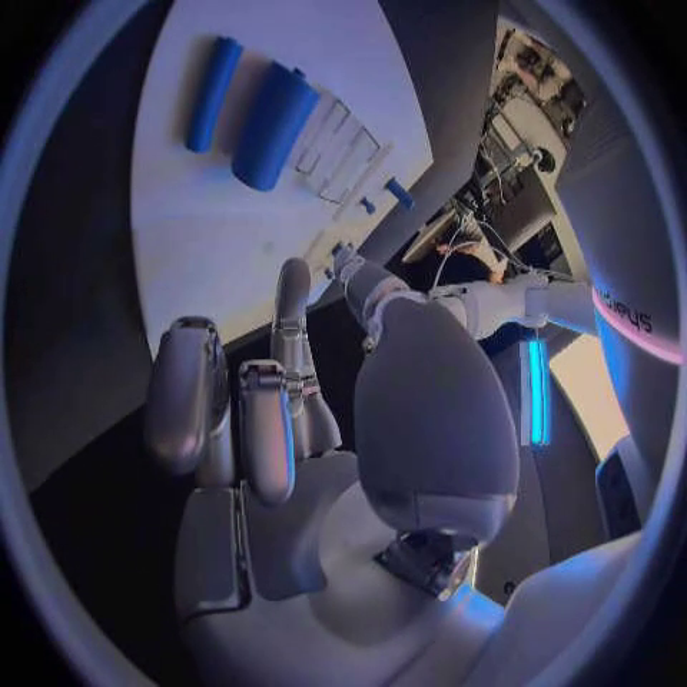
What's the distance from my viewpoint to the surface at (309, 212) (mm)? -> About 203 millimeters.
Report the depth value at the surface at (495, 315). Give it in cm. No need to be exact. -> About 36 centimeters.
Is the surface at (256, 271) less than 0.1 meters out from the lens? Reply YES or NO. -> NO.
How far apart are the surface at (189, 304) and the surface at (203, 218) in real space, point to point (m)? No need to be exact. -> About 0.09 meters.
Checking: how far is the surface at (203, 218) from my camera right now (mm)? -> About 114 millimeters.
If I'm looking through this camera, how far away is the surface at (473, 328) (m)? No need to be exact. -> About 0.36 meters.
